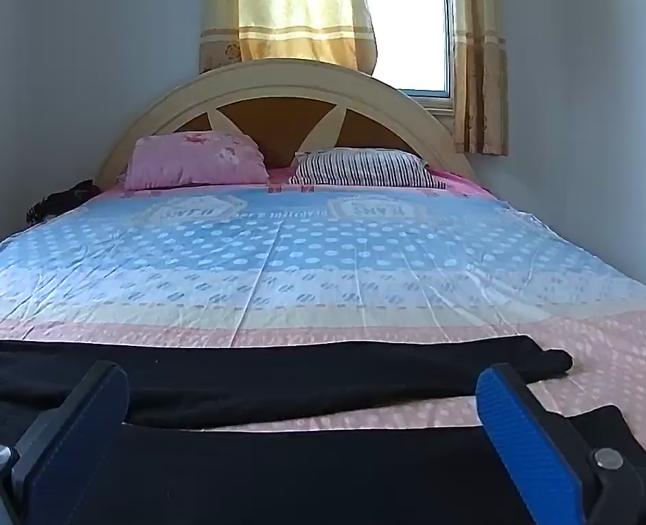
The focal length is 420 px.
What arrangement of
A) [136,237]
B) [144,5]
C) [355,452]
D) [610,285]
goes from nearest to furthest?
[355,452] < [610,285] < [136,237] < [144,5]

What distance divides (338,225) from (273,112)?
41.62 inches

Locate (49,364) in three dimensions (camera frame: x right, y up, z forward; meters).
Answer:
(-0.365, -0.142, 0.470)

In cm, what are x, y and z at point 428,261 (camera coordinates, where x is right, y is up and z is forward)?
(22.5, 0.0, 87.8)

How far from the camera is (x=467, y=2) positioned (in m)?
1.727

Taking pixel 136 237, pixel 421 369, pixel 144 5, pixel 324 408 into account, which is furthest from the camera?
pixel 144 5

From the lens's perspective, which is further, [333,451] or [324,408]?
[324,408]

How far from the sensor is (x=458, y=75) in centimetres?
183.3

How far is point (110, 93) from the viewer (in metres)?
1.891

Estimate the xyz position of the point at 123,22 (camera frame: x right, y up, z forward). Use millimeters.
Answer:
(-1036, 1249, 1765)

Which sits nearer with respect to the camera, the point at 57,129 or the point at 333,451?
the point at 333,451

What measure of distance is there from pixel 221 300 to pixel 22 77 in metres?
2.168

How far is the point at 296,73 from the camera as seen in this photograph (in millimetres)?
1860

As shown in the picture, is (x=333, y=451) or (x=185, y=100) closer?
(x=333, y=451)

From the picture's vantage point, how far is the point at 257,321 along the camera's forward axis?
2.082 feet

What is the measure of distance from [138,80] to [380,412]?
82.10 inches

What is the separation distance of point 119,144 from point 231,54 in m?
0.737

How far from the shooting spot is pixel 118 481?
12.35 inches

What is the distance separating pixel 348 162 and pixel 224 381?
140.6 cm

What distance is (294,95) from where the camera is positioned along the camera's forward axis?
189.9 cm

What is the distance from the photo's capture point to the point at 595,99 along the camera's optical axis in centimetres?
169.4

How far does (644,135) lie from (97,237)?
82.52 inches

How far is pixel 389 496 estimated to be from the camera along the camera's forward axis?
314 millimetres
